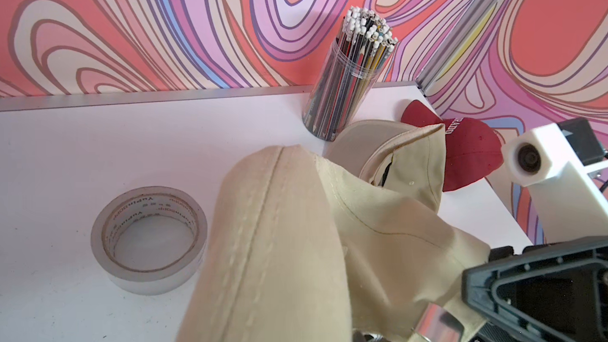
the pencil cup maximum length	15.1 cm
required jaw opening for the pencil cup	7.7 cm
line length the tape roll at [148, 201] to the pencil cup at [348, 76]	29.8 cm
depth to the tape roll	30.6 cm
